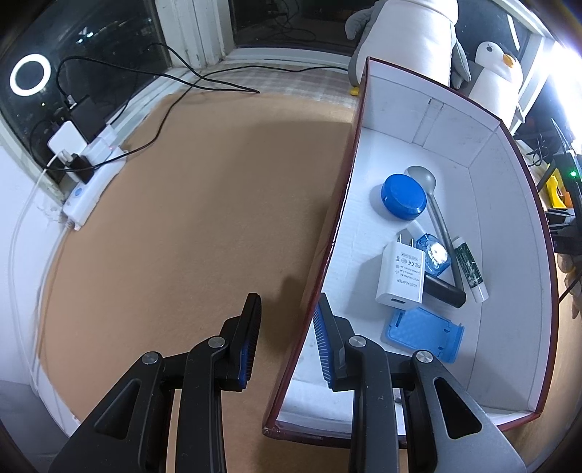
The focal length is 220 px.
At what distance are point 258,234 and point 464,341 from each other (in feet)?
0.729

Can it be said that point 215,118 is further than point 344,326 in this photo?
Yes

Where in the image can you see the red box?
[329,251]

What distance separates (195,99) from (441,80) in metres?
0.404

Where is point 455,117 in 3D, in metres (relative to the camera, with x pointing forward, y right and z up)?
(0.181, 0.204, 0.151)

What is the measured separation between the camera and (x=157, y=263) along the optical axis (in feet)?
0.603

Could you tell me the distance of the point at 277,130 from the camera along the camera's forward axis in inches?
9.92

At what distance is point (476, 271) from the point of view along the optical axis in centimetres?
15.7

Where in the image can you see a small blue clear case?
(435, 255)

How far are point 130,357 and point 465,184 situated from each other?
42.7 cm

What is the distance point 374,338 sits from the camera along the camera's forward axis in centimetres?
15.5

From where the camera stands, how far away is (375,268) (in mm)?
178

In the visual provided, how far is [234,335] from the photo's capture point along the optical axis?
8.6 centimetres

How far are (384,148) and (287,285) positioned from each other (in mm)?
202

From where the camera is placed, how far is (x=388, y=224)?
0.642ft

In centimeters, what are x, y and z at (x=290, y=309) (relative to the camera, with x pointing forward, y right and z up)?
(16.8, 0.2, -5.2)

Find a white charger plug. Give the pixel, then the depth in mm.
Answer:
(400, 278), 148 mm

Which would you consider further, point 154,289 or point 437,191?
point 437,191

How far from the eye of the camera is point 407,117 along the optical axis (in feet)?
0.712

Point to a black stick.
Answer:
(446, 289)

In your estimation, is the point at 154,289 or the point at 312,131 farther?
the point at 312,131

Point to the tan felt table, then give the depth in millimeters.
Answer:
(189, 226), 199 millimeters

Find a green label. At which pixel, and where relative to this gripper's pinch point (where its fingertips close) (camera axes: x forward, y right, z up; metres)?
(470, 269), offset (0.031, 0.178, 0.008)
